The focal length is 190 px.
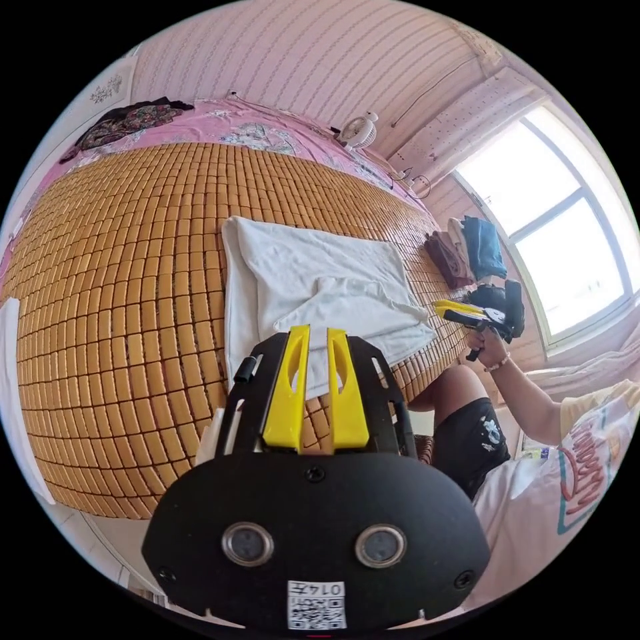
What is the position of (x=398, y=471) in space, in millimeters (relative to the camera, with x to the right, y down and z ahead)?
(24, 45, 45)

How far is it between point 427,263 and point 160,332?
114.2 centimetres

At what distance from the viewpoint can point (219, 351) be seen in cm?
30.0

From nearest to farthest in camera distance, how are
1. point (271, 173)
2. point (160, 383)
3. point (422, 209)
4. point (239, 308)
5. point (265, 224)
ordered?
point (160, 383) < point (239, 308) < point (265, 224) < point (271, 173) < point (422, 209)

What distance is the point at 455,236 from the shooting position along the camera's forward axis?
88.3 cm

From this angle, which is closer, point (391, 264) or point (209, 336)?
point (209, 336)

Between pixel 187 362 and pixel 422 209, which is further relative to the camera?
pixel 422 209

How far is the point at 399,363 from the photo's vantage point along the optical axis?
0.517 m

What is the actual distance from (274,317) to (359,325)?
222mm

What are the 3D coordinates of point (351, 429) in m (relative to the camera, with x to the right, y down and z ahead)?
(0.011, 0.039, 0.064)

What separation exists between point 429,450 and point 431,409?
30.8 centimetres

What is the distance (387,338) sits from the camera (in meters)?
0.524

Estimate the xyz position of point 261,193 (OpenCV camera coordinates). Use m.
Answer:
(-0.195, -0.427, 0.488)

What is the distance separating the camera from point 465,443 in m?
0.440

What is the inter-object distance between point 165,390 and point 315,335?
0.307m

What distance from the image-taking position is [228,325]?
31.6 centimetres

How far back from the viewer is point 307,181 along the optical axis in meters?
0.637

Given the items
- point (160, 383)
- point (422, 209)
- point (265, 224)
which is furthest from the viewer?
point (422, 209)

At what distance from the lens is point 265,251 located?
403 millimetres

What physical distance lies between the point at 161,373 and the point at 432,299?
0.976 meters

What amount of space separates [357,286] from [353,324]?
0.120m

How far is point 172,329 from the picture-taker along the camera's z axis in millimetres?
268
